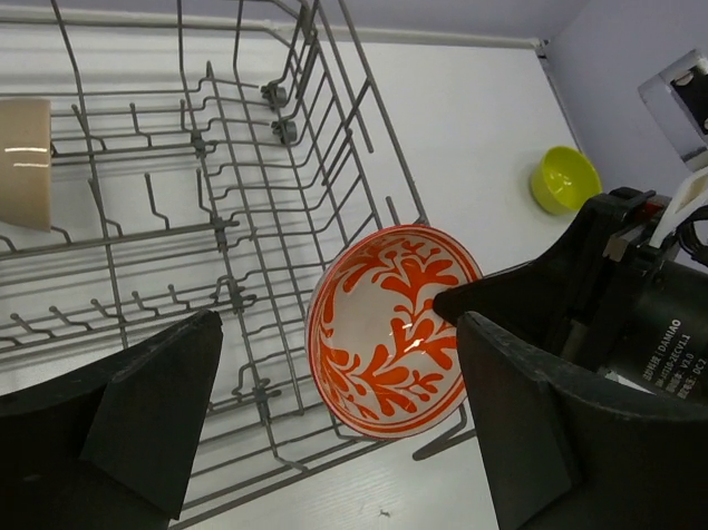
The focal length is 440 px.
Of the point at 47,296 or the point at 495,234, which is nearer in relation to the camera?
the point at 47,296

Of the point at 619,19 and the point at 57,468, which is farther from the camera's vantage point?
the point at 619,19

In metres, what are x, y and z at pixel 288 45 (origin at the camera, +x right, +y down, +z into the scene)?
(-0.075, -0.252, 0.501)

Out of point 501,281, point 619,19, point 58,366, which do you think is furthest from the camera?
point 619,19

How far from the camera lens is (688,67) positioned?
0.516 ft

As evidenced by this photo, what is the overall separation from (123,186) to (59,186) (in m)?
0.057

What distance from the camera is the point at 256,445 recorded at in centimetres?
44.3

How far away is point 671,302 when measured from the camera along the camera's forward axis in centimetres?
17.5

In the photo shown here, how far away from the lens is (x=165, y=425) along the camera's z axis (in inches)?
4.15

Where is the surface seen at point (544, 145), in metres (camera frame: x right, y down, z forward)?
(0.323, -0.203, 0.735)

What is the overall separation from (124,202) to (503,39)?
2.300 ft

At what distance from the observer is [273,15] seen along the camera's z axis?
60.6cm

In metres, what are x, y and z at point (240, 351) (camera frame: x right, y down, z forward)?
(-0.119, 0.091, 0.456)

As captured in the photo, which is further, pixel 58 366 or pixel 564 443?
pixel 58 366

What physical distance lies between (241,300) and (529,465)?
1.287ft

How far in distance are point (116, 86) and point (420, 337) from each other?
1.494ft

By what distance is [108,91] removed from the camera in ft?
1.581

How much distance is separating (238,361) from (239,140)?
252 mm

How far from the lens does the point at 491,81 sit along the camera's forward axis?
73.8 centimetres

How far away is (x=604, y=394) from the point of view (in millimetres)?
75

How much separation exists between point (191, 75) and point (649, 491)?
1.937 ft

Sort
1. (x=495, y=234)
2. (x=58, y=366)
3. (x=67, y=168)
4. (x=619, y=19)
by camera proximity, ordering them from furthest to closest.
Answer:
(x=619, y=19), (x=495, y=234), (x=67, y=168), (x=58, y=366)

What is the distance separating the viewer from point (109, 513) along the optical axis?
0.083 m
